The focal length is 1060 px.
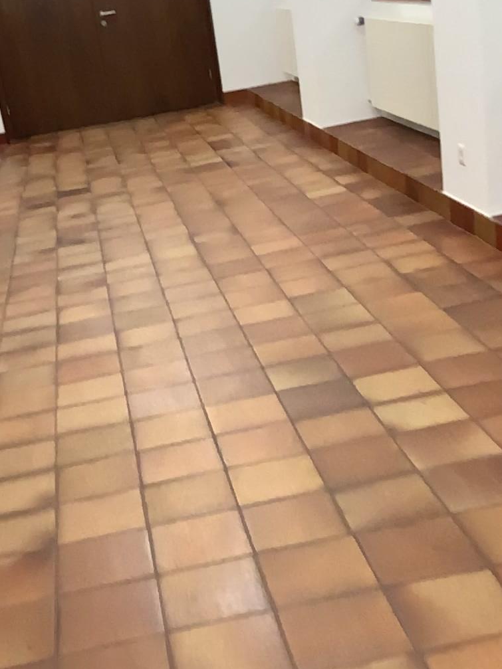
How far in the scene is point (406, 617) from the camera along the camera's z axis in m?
2.24

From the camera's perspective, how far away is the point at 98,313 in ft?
15.1

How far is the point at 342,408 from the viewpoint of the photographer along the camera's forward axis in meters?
3.33

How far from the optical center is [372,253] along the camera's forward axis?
487cm

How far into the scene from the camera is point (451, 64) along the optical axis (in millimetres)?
4822

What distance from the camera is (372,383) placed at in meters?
3.48

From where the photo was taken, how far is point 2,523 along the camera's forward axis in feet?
9.58

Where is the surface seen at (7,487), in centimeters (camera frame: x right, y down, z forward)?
(-73, 46, 313)

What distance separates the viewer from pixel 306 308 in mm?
4294

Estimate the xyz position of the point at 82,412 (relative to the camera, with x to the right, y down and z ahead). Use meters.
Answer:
(-0.57, 0.27, 3.59)

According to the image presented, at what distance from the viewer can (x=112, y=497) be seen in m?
2.97

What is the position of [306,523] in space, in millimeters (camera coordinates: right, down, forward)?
(144, 481, 2688)
